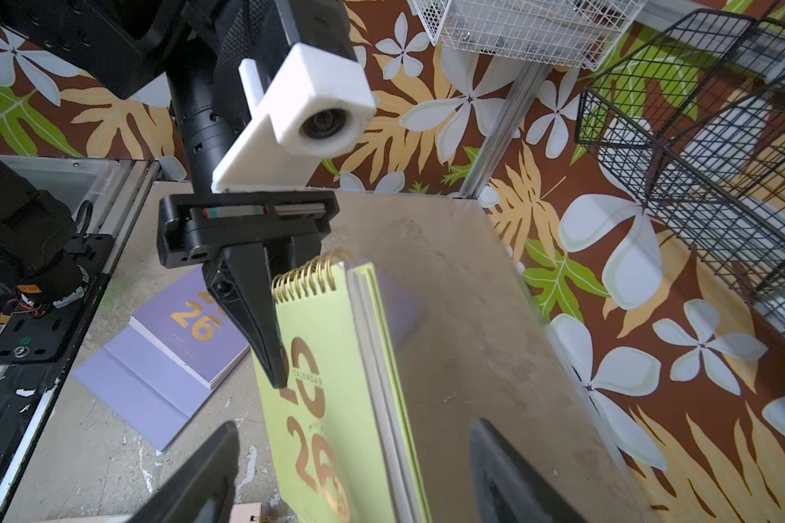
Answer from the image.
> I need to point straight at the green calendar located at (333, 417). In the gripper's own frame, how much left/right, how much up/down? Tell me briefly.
Go 0.9 centimeters to the left and 2.5 centimeters down.
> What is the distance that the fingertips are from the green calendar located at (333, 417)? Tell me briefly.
I'd put it at 3.7 centimeters.
